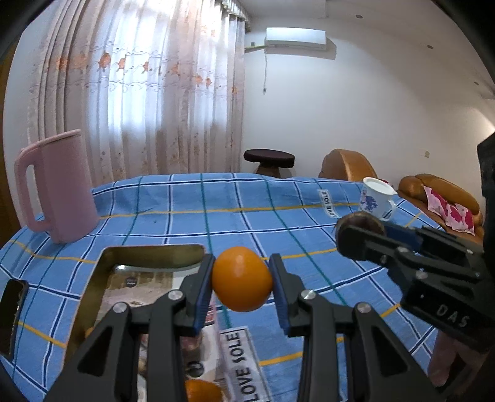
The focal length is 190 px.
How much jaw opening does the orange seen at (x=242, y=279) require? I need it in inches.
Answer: 1.3in
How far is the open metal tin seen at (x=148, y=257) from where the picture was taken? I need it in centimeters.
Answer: 23.5cm
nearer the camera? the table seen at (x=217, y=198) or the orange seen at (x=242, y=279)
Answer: the orange
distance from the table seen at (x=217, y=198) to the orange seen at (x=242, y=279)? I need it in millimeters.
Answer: 345mm
